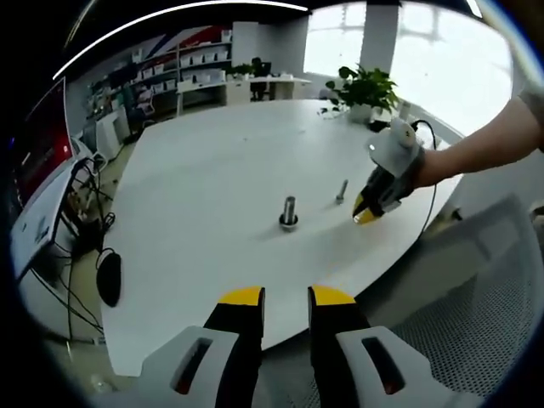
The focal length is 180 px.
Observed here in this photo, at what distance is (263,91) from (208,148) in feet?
11.606

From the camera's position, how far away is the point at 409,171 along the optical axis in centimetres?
21.5

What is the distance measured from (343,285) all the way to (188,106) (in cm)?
531.3

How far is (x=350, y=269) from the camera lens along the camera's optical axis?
0.285m

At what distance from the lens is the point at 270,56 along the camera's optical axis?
13.041ft

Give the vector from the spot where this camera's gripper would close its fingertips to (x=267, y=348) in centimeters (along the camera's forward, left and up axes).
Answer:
(7.0, 1.8, -14.5)

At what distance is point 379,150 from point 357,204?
0.140 m

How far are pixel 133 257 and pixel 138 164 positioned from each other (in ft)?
1.380

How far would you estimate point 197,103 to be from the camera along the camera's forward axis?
3946mm

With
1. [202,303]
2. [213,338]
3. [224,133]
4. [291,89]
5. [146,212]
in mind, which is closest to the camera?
[213,338]

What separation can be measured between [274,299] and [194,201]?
0.279 metres

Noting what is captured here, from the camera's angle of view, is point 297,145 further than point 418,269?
Yes

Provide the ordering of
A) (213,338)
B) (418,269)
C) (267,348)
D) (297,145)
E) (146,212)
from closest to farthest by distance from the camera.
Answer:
1. (213,338)
2. (267,348)
3. (418,269)
4. (146,212)
5. (297,145)

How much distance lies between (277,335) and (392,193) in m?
0.278

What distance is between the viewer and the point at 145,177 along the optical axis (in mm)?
442

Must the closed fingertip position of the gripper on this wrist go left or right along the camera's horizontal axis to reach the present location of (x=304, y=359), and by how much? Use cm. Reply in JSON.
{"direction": "right", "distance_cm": 3.4}

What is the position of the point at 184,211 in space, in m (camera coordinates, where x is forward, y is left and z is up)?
(0.358, 0.215, -0.008)

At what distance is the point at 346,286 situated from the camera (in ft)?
0.865

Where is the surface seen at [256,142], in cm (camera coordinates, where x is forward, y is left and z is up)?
(59.5, 9.0, 22.7)

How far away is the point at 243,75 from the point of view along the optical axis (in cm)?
255.4

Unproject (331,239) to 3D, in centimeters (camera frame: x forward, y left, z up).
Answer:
(33.0, -9.3, -6.0)

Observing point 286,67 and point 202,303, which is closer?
point 202,303

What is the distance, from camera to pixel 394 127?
0.593ft

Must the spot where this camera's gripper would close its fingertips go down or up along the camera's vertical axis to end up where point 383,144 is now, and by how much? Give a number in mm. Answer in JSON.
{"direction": "up", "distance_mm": 137}

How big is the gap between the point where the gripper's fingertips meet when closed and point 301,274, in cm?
16.8

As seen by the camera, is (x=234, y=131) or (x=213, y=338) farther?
(x=234, y=131)

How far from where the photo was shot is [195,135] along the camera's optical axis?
648 millimetres
